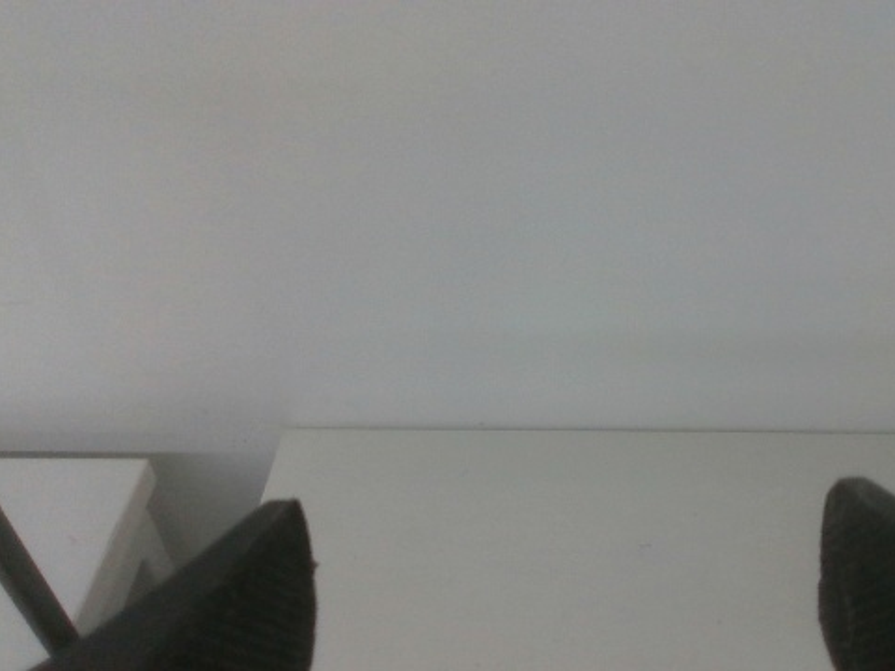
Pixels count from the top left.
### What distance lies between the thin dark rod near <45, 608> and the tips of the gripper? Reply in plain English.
Measured from the fingertips, the thin dark rod near <45, 608> is 0.446 m away.

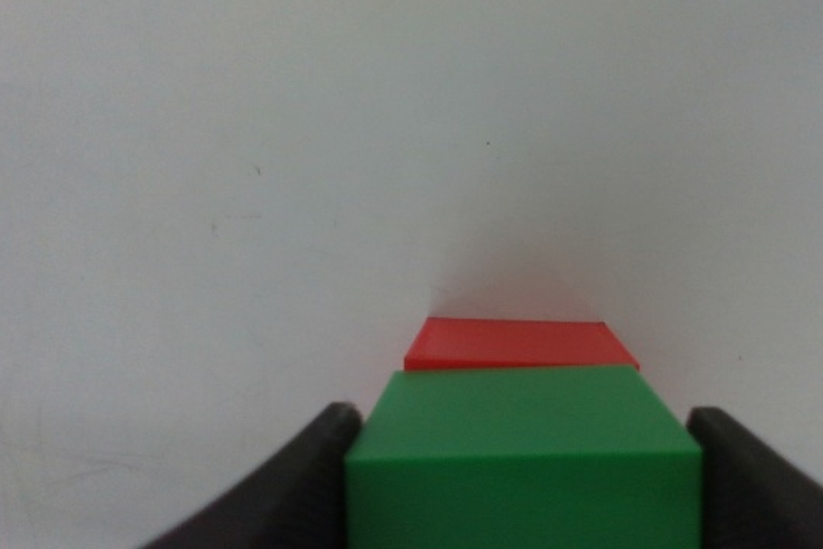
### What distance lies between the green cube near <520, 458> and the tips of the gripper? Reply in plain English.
Measured from the fingertips, the green cube near <520, 458> is 0.015 m away.

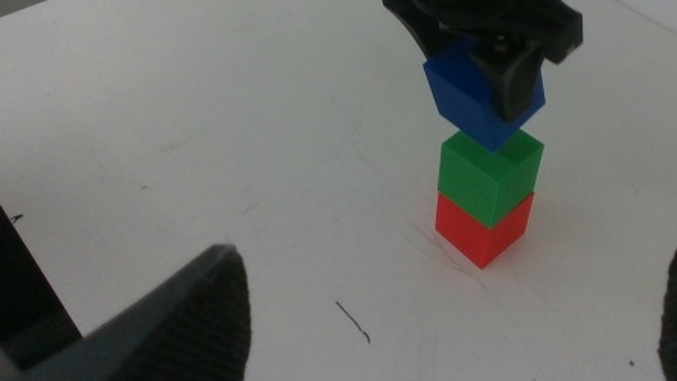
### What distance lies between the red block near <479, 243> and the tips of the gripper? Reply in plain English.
Measured from the fingertips, the red block near <479, 243> is 0.385 m away.

